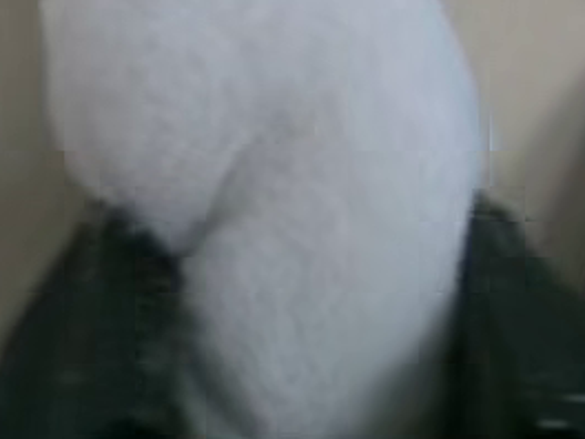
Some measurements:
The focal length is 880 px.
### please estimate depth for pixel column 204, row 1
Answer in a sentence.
I'd estimate 7.2 centimeters.

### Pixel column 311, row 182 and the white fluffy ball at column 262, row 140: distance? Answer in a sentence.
It's about 0.5 centimeters.

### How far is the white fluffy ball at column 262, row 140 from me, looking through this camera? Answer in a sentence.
It's about 7.2 centimeters away.

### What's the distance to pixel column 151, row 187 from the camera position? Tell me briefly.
7.2 centimeters.

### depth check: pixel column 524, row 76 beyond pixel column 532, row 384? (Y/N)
Y

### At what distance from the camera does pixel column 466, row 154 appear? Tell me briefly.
About 7.9 centimeters from the camera.

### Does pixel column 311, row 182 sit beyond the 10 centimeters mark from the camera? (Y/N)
N

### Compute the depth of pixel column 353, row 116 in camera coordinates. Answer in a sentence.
It's roughly 7.2 centimeters from the lens.

